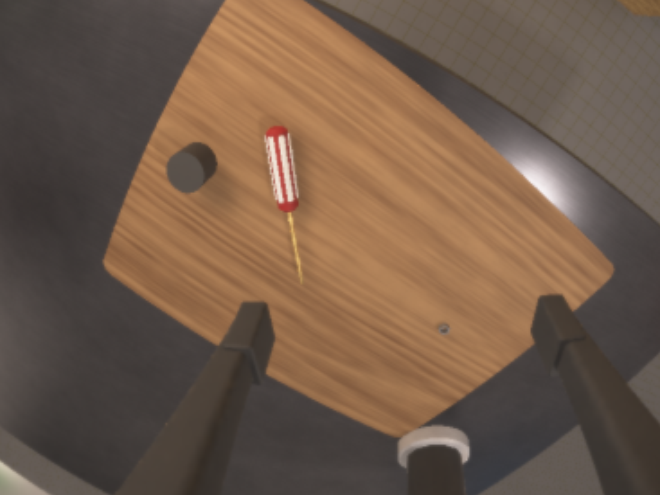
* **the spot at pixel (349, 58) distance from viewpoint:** 26.1 centimetres.
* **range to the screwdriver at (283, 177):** 29.5 centimetres.
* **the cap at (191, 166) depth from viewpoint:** 29.0 centimetres.
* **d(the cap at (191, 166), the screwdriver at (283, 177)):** 7.0 centimetres.
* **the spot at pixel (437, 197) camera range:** 30.4 centimetres.
